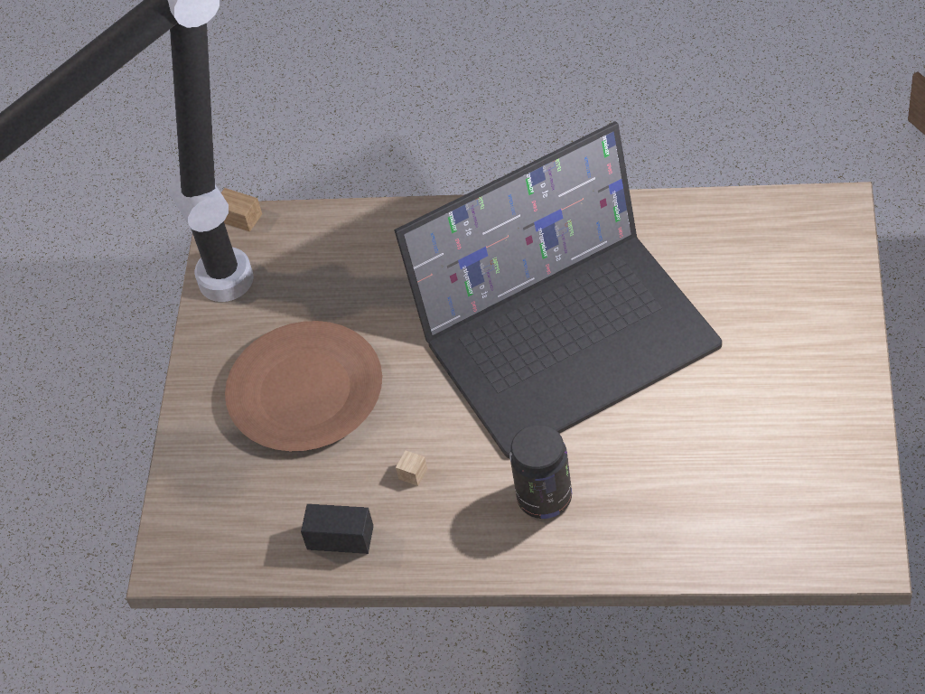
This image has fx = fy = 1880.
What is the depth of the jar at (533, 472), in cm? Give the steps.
Real size ≈ 6.9 cm
Edge pixels: (513, 476), (568, 467)
Apparent size = sqrt((568 - 513)^2 + (476 - 467)^2) = 56 px
Depth = focal length * real size / apparent size = 1880 * 6.9 / 56 = 231.6 cm
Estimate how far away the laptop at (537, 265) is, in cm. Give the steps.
Real size ≈ 33.9 cm
Edge pixels: (496, 180), (608, 407)
Apparent size = sqrt((608 - 496)^2 + (407 - 180)^2) = 253 px
Depth = focal length * real size / apparent size = 1880 * 33.9 / 253 = 251.9 cm
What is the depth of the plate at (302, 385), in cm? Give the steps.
Real size ≈ 21.9 cm
Edge pixels: (226, 385), (381, 385)
Apparent size = 381 - 226 = 155 px
Depth = focal length * real size / apparent size = 1880 * 21.9 / 155 = 265.6 cm
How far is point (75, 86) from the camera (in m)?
2.325
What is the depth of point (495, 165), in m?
3.739
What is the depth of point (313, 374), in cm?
262.4
